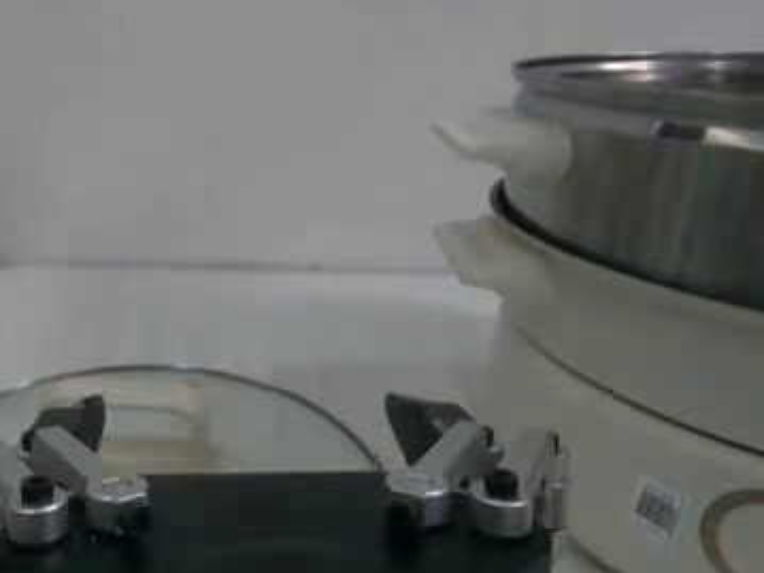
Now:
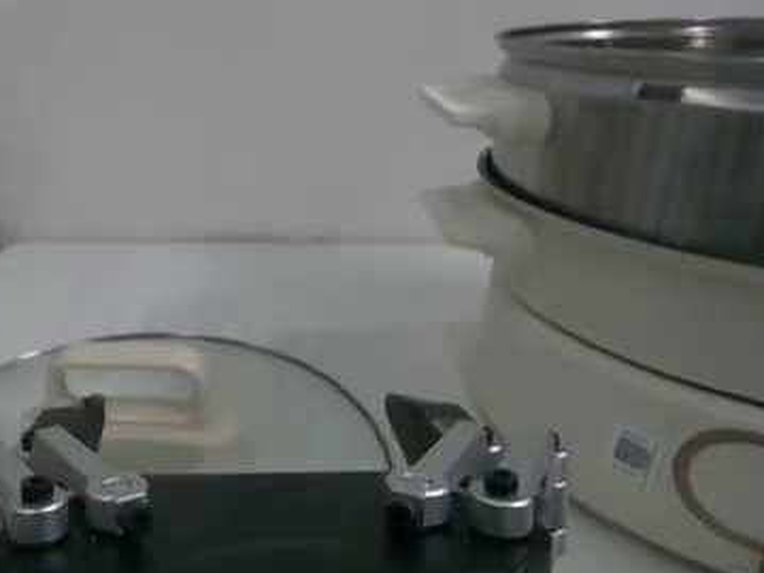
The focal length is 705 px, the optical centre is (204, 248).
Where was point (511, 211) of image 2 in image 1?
[525, 249]
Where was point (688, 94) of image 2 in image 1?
[712, 134]
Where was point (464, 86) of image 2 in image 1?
[477, 117]
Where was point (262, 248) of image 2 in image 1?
[261, 275]
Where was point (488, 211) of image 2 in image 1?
[501, 248]
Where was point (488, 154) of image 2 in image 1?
[500, 187]
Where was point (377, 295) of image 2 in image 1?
[379, 326]
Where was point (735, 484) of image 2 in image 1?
out of view
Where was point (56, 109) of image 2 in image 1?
[53, 130]
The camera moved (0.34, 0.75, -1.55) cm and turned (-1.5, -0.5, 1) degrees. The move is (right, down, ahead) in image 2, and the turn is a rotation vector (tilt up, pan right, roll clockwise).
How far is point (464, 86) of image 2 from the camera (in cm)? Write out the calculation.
Match in image 1: (477, 117)
Lens distortion: small
Corrected for the turn = (477, 117) rotated by (1.5, 0.5, -1) degrees = (483, 92)
Parallax in x = 483 − 464 = 19 px
Pixels from centre = 483 − 204 = 279 px
Depth = (focal length × move right − pixels from centre × move ahead) ÷ parallax = (705 × 0.34 − 279 × (-1.55)) ÷ 19 = (239.7 − (-432.45)) ÷ 19 = 672.15 ÷ 19 = 35.4 cm
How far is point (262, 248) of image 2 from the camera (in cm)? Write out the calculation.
Match in image 1: (261, 275)
Lens distortion: small
Corrected for the turn = (261, 275) rotated by (1.5, 0.5, -1) degrees = (267, 255)
Parallax in y = 255 − 248 = 7 px, too small to triangulate
Estimated depth ≈ 70.6 cm
